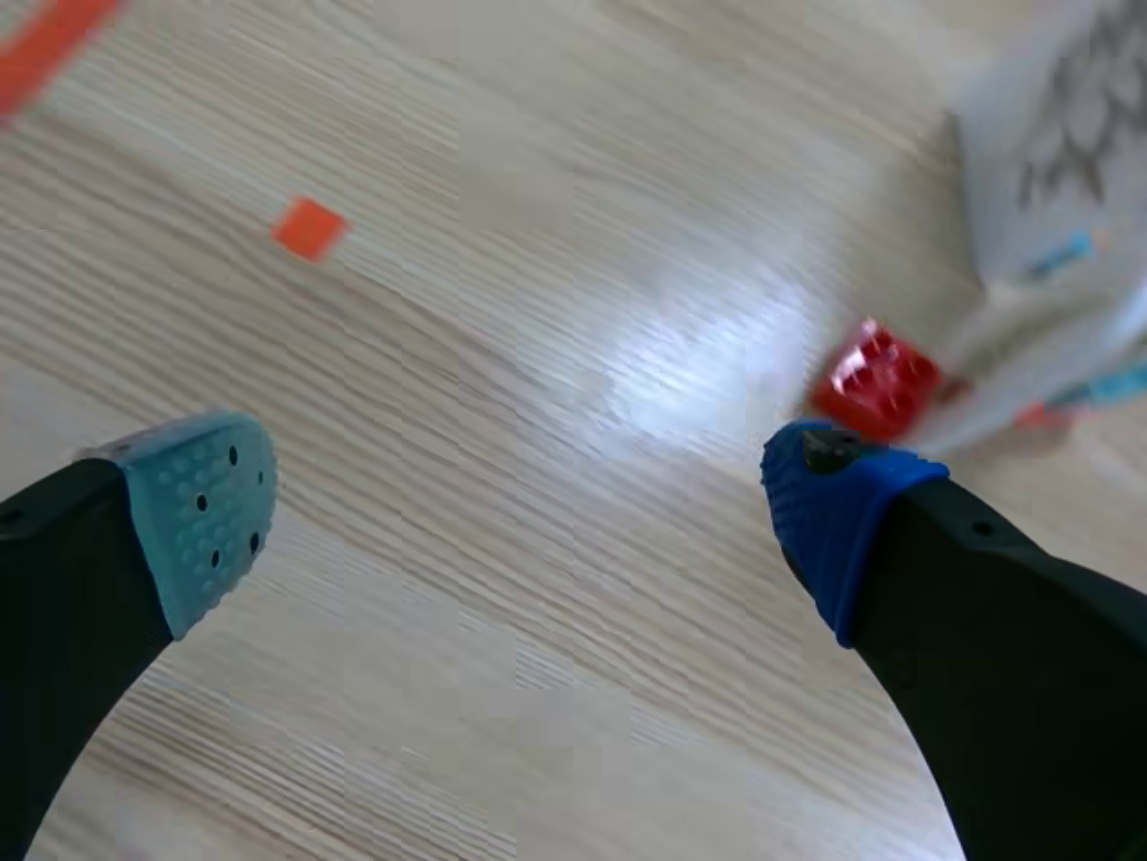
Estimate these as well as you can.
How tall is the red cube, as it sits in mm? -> 19 mm.
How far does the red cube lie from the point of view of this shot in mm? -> 257 mm.
